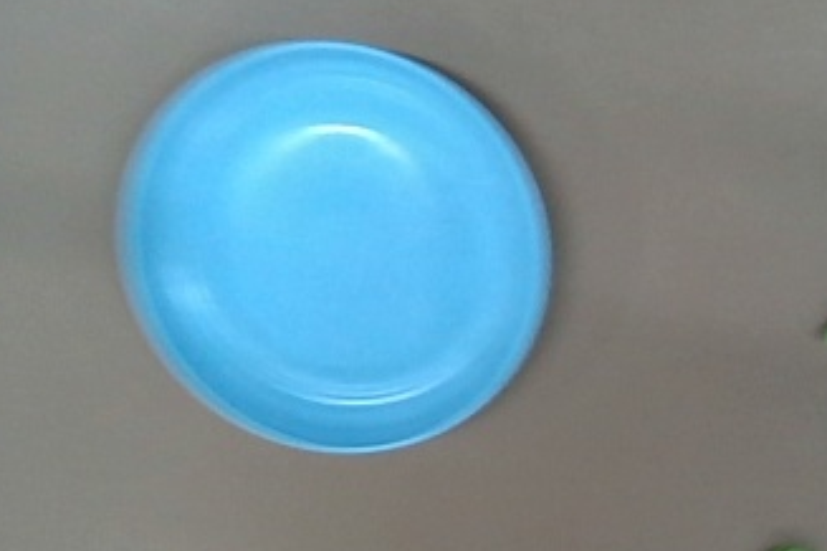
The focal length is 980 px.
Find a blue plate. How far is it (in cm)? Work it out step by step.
Location: (337, 256)
Endpoints: (120, 247), (550, 247)
Apparent size = 550 - 120 = 430 px
True size ~ 21.2 cm
Distance from the camera = focal length * true size / apparent size = 980 * 21.2 / 430 = 48.3 cm
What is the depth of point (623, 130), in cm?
46.7
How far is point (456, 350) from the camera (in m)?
0.50
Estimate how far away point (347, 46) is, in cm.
44.3
